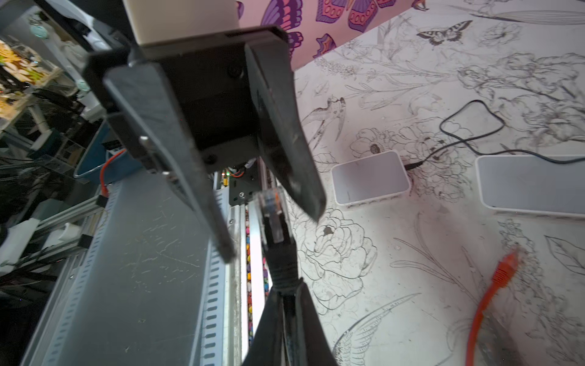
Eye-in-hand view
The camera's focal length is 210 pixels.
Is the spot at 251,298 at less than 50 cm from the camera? Yes
